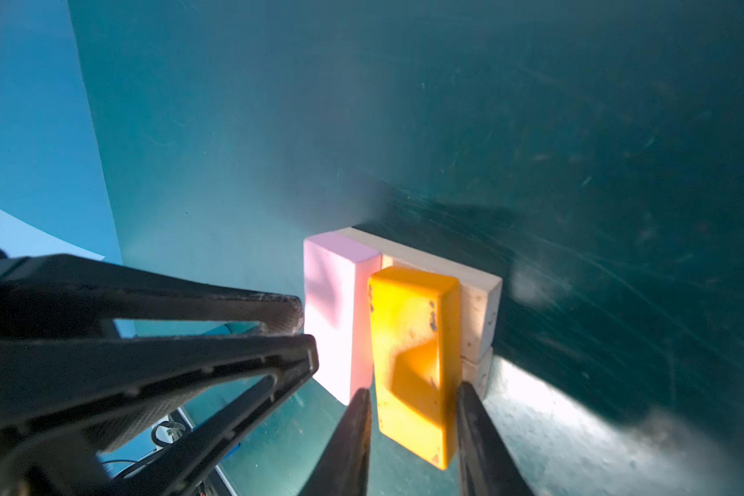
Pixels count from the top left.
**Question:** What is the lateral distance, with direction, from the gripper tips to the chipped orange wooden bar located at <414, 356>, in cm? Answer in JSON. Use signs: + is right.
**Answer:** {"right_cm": 0.4}

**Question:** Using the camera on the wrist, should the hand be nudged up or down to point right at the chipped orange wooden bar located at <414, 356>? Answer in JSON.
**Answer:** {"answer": "up"}

